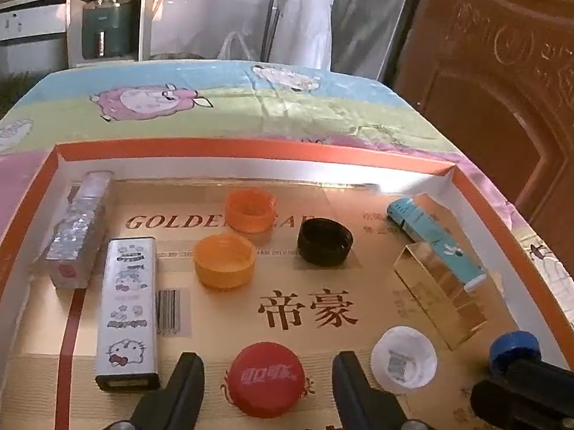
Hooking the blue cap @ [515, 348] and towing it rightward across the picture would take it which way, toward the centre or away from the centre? away from the centre
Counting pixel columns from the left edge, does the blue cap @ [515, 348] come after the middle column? yes
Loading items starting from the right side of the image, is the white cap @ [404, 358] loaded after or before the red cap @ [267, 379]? before
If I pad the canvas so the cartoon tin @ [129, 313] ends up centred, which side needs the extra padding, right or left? left
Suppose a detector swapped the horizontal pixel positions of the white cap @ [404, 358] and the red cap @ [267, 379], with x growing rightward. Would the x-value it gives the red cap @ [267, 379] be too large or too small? too large
